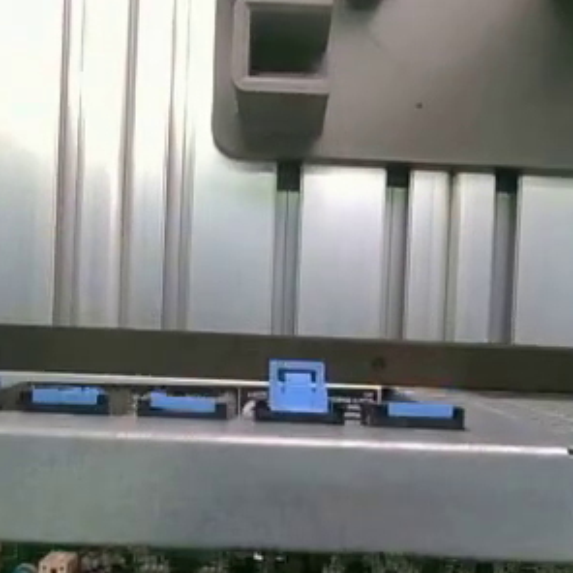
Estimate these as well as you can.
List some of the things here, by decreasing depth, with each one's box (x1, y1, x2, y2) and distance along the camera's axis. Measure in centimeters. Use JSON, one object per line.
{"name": "blue plastic clip", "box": [269, 360, 329, 414], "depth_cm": 14.2}
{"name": "blue plastic clip", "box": [147, 391, 219, 416], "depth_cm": 13.2}
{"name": "blue plastic clip", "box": [387, 401, 455, 420], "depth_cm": 13.1}
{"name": "blue plastic clip", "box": [29, 387, 103, 407], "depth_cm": 13.0}

